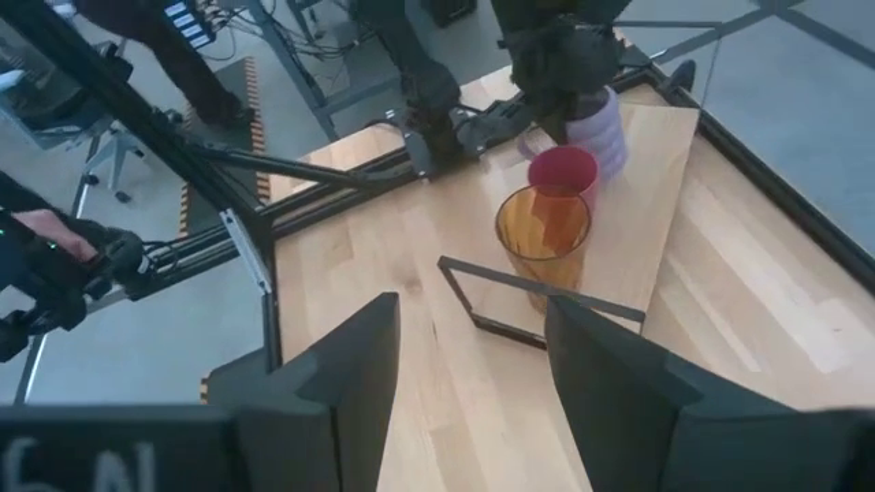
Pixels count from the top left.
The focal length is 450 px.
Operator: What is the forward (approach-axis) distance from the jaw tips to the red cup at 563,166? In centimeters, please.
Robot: 41.7 centimeters from the fingertips.
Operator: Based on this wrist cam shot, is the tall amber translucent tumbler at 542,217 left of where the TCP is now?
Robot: no
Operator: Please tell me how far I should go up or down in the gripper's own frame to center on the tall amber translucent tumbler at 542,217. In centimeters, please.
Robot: It's 8.6 centimeters down.
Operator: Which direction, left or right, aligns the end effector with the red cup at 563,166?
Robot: Hmm, right.
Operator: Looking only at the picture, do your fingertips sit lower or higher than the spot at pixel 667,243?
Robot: In the picture, the fingertips appear lower than the spot at pixel 667,243.
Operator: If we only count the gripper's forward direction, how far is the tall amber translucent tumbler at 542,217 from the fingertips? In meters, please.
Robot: 0.369 meters in the pointing direction.
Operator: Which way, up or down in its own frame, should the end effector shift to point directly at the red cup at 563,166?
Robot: Go down.
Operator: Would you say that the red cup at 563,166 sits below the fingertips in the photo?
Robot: No.
